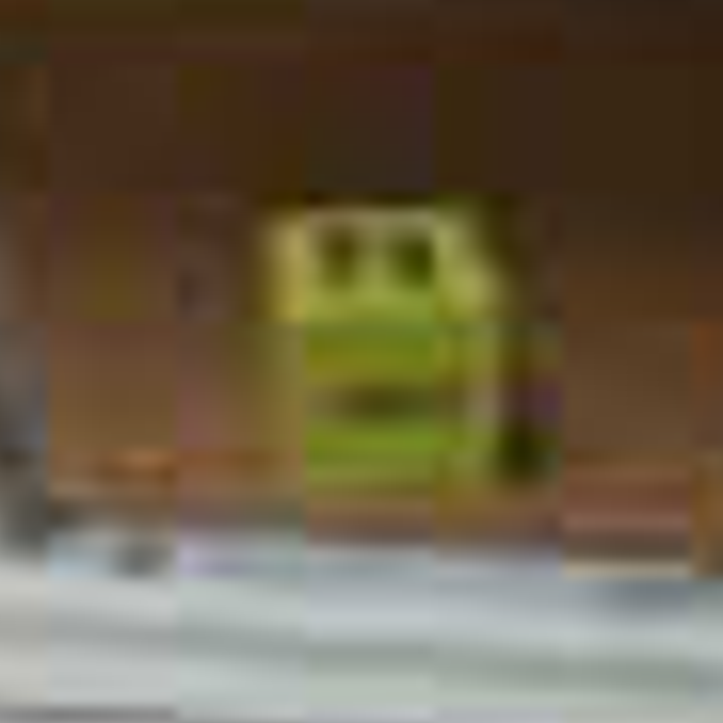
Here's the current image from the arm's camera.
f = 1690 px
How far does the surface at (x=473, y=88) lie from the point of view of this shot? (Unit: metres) Its depth is about 0.436 metres.
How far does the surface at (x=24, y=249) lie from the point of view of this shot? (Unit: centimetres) 35.2 centimetres.
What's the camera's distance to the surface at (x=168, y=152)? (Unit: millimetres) Roughly 398 millimetres.
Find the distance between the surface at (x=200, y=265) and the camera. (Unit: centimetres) 34.6 centimetres from the camera.
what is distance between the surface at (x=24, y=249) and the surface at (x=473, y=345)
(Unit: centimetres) Roughly 12.5 centimetres in a straight line.
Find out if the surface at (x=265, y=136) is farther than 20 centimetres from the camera Yep.
